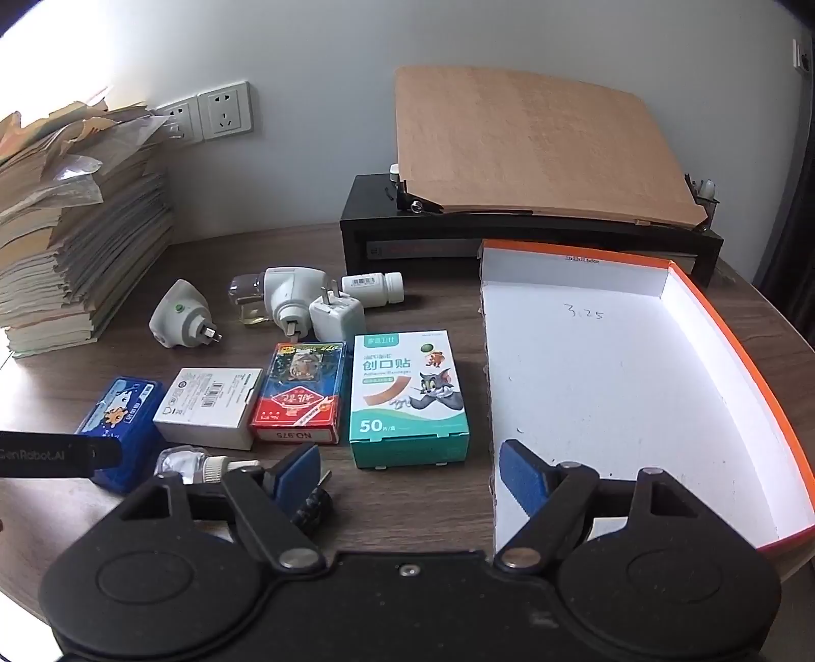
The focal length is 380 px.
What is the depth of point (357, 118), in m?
0.45
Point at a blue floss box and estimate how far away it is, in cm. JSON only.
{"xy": [123, 413], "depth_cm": 21.6}
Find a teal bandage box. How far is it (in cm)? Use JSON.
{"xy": [408, 397], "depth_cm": 22.9}
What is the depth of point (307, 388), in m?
0.25
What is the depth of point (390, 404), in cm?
22.6
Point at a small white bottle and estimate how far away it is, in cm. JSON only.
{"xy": [375, 289], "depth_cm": 33.9}
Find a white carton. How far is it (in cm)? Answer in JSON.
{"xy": [209, 408], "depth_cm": 23.0}
